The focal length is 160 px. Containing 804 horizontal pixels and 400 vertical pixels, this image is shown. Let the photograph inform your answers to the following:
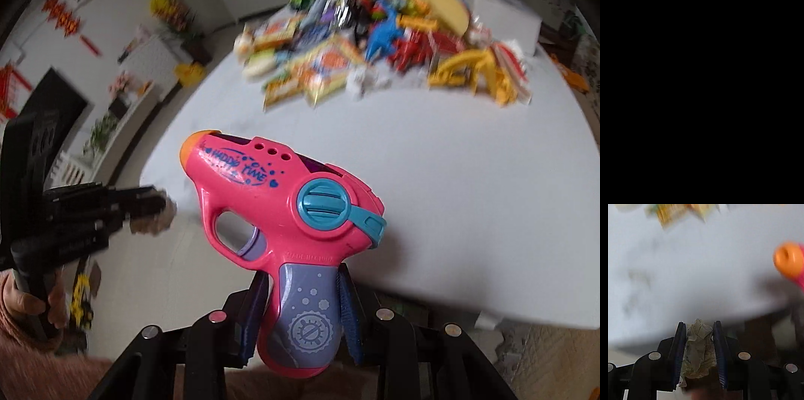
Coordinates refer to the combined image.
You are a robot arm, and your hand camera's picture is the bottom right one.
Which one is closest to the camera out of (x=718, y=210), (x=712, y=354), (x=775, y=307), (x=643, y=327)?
(x=712, y=354)

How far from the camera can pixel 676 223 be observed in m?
0.24

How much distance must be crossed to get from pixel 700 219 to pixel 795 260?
0.681 feet

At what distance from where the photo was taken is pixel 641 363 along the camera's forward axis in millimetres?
69

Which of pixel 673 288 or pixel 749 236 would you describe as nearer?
pixel 673 288

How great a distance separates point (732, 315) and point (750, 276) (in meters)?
0.07

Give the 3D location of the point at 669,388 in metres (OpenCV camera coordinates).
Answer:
(-0.017, 0.042, 0.065)

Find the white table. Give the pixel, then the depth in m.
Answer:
(674, 267), 0.214 m

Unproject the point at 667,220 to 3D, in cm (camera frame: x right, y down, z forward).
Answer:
(-6.5, -13.7, 23.5)

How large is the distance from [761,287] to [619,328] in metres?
0.21

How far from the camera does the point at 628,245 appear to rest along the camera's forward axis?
0.702 feet

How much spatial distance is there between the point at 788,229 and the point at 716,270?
214 millimetres

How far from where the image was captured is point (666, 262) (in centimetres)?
21.5

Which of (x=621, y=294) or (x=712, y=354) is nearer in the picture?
(x=712, y=354)

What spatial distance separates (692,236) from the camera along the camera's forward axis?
0.24m

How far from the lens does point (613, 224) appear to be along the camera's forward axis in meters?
0.22

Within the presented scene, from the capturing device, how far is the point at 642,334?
18.0cm

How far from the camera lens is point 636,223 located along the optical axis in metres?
0.23
